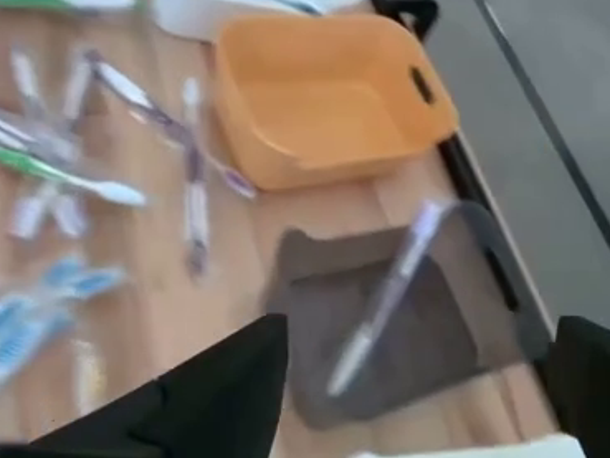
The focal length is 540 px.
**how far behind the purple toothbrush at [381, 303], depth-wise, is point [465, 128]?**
approximately 1.56 m

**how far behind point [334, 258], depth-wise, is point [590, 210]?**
approximately 1.50 m

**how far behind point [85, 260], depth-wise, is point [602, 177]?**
approximately 1.69 m

